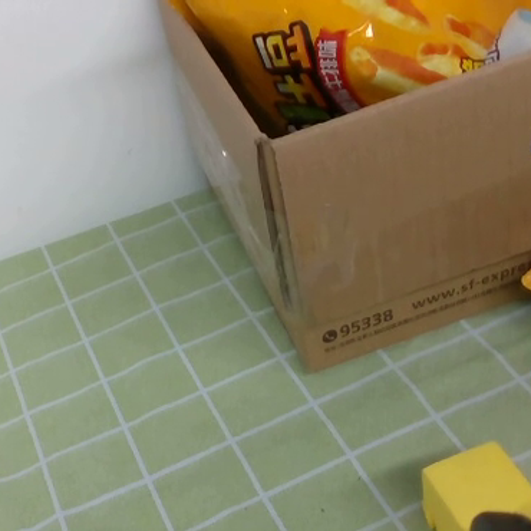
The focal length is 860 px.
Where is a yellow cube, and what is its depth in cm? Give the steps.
Pixel: (477, 494)
Edges: (431, 526), (520, 472)
Size in pixels = sqrt((520 - 431)^2 + (526 - 472)^2) = 104 px
Real size ≈ 5.0 cm
Distance = focal length * real size / size in pixels = 860 * 5.0 / 104 = 41.3 cm
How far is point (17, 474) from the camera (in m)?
0.495
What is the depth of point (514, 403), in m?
0.458
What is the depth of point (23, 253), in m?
0.652
